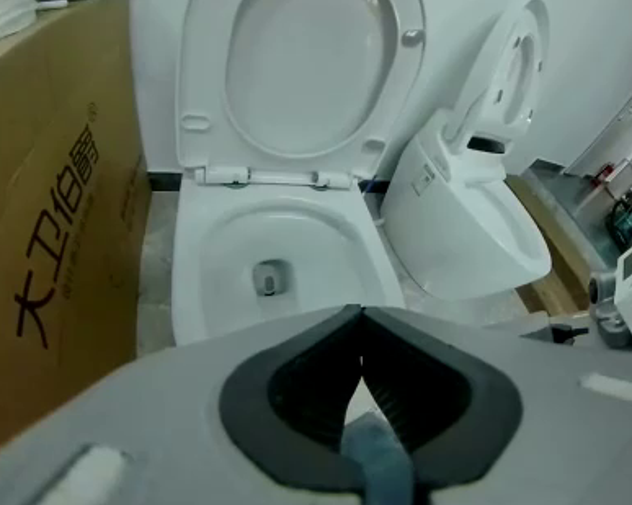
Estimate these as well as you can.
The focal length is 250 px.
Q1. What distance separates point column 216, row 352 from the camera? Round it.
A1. 8 centimeters.

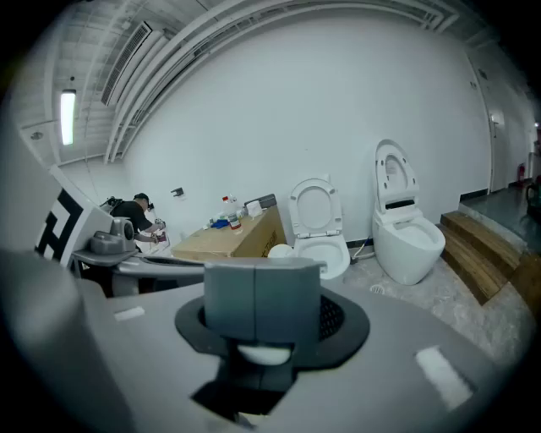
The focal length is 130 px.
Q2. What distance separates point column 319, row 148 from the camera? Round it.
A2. 96 centimeters.

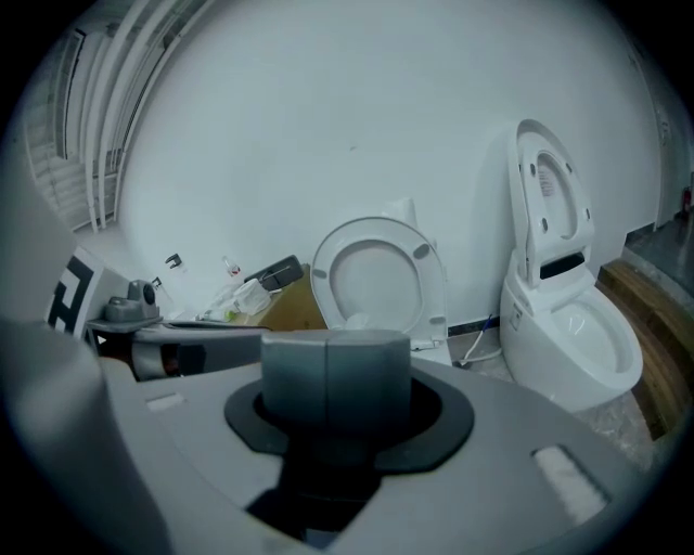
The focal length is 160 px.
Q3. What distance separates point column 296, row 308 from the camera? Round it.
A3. 65 centimeters.

